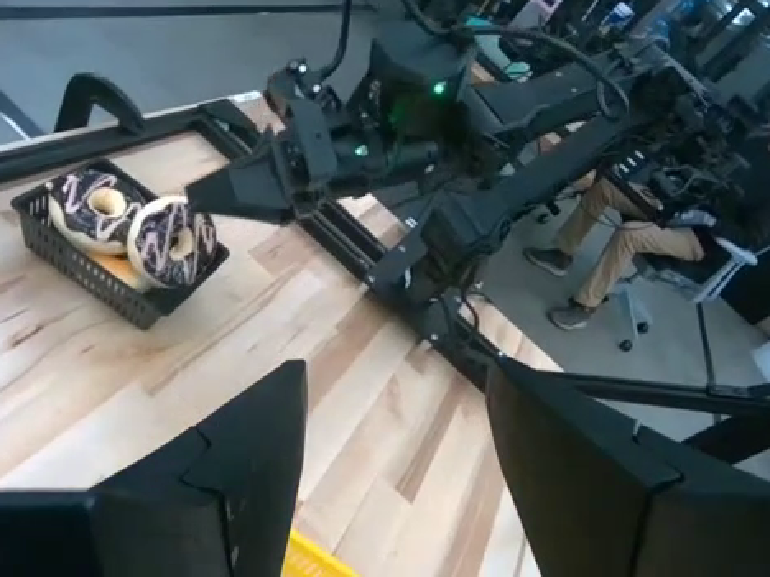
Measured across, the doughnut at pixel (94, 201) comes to 7.1 centimetres.
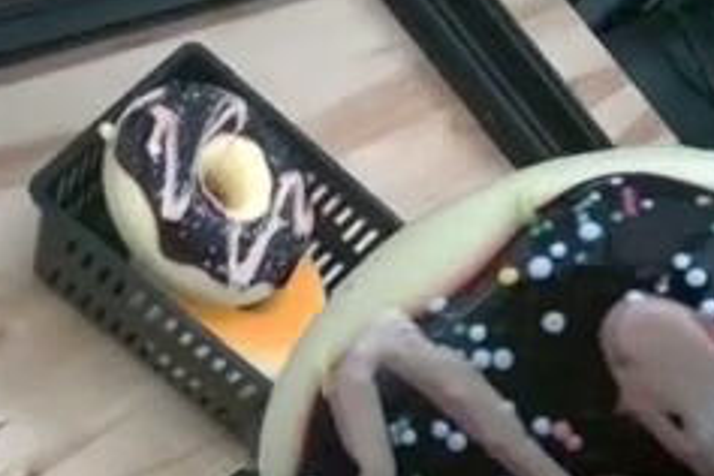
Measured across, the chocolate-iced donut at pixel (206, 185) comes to 8.1 centimetres.
